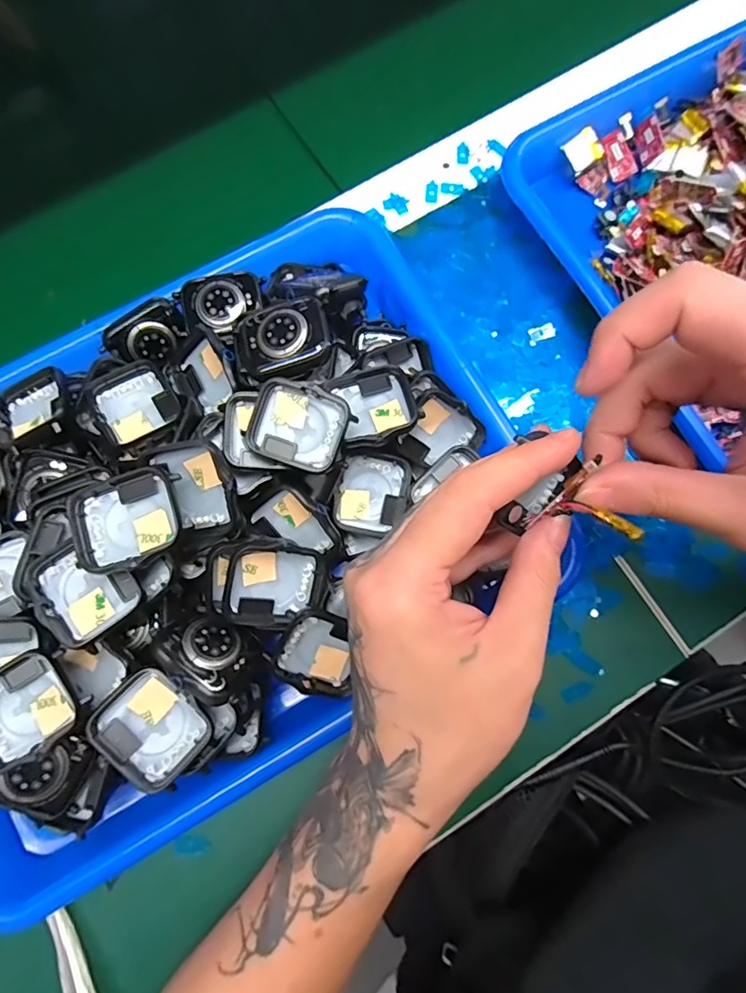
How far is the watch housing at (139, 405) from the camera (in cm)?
25.1
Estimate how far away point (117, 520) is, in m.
0.205
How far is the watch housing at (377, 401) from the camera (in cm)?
24.7
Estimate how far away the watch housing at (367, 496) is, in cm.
26.1
